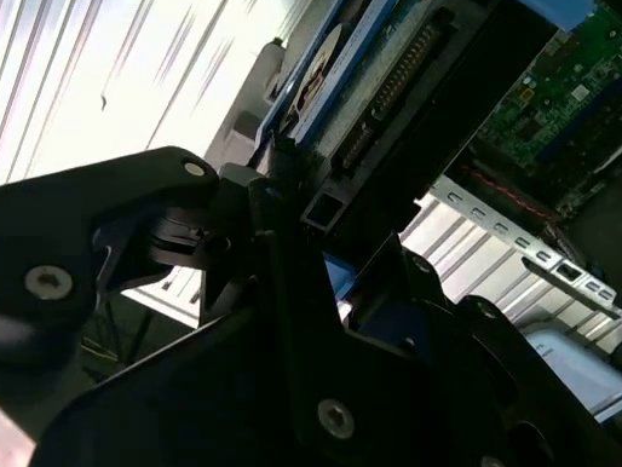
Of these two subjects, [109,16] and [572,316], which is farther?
[572,316]

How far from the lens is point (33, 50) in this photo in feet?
1.47

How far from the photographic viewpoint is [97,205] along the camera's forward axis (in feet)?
0.27

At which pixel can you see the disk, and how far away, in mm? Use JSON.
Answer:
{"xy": [392, 61], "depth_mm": 111}

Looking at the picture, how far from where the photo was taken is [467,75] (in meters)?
0.10

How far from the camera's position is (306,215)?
4.75 inches

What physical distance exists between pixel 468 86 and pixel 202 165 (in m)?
0.06

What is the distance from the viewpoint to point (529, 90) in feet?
1.47

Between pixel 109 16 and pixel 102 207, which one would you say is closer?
pixel 102 207

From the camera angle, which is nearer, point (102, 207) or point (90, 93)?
point (102, 207)

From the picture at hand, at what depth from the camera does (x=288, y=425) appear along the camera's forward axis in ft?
0.22

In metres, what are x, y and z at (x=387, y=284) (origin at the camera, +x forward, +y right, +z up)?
(0.121, 0.019, -0.013)

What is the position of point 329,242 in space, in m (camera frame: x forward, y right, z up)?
(0.126, 0.005, -0.002)

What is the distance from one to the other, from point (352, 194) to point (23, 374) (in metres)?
0.08

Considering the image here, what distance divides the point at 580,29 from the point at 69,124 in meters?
0.50

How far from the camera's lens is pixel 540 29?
99mm

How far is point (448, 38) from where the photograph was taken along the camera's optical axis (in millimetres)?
103

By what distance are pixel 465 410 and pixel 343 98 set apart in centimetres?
9.1
